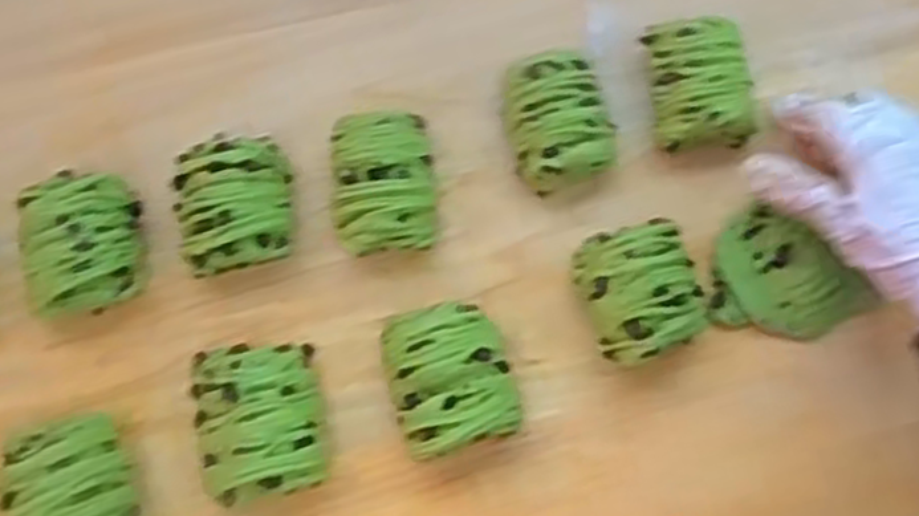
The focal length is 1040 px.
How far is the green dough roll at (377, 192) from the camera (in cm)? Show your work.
Endpoints: (384, 111), (384, 253)
True size ≈ 7.4 cm
Size in the image = 253 - 111 = 142 px
Distance from the camera = focal length · true size / size in the image = 1040 · 7.4 / 142 = 54.2 cm
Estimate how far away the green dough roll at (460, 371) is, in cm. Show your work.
Endpoints: (430, 306), (470, 446)
True size ≈ 7.2 cm
Size in the image = √((470 - 430)² + (446 - 306)²) = 146 px
Distance from the camera = focal length · true size / size in the image = 1040 · 7.2 / 146 = 51.3 cm
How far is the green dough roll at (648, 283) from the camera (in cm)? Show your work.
Endpoints: (615, 229), (668, 352)
True size ≈ 6.8 cm
Size in the image = √((668 - 615)² + (352 - 229)²) = 134 px
Distance from the camera = focal length · true size / size in the image = 1040 · 6.8 / 134 = 52.8 cm
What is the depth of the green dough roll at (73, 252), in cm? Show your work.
Endpoints: (81, 172), (81, 314)
True size ≈ 7.2 cm
Size in the image = 314 - 172 = 142 px
Distance from the camera = focal length · true size / size in the image = 1040 · 7.2 / 142 = 52.7 cm
